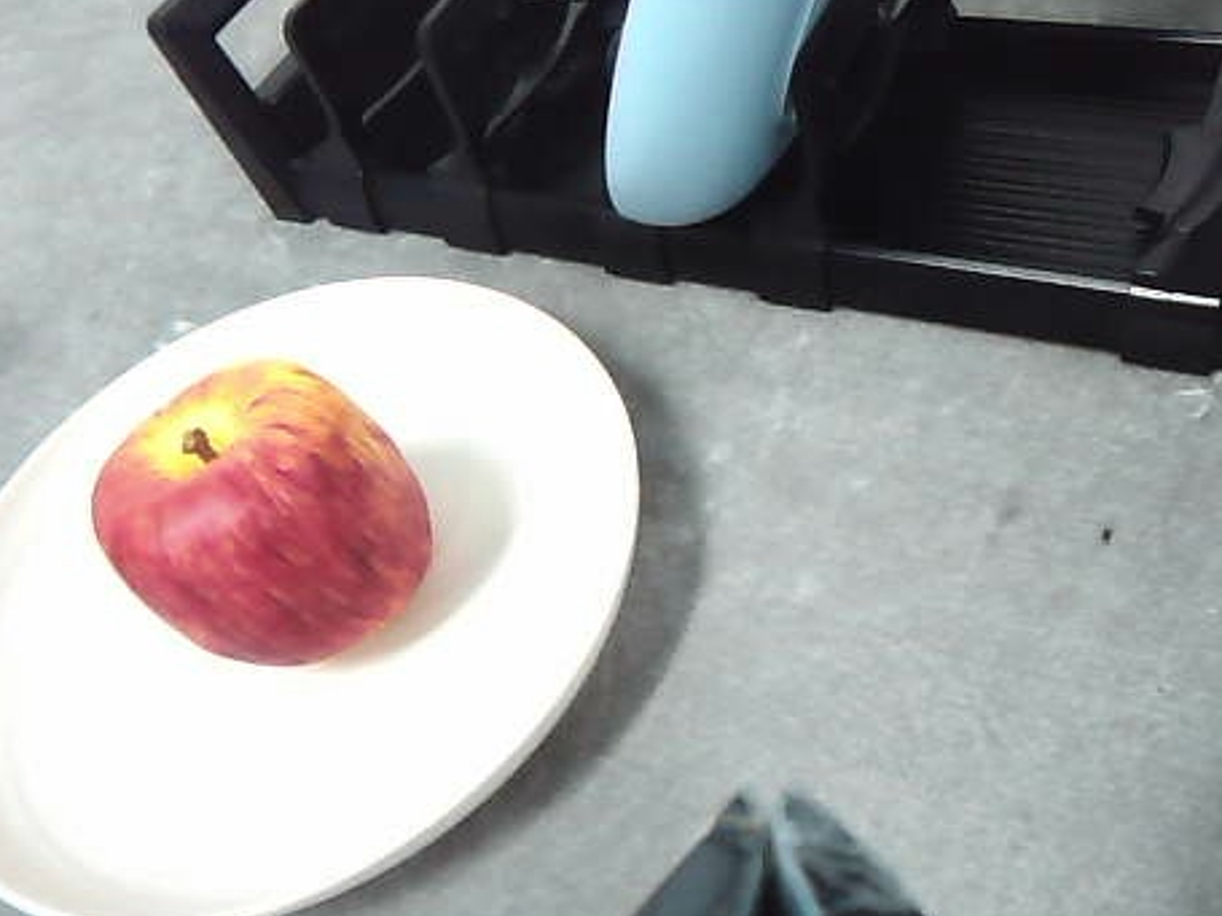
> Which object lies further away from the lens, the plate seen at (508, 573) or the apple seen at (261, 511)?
plate
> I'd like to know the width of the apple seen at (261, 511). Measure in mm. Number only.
68
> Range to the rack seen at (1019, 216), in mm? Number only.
355
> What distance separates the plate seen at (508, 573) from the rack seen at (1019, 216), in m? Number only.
0.180
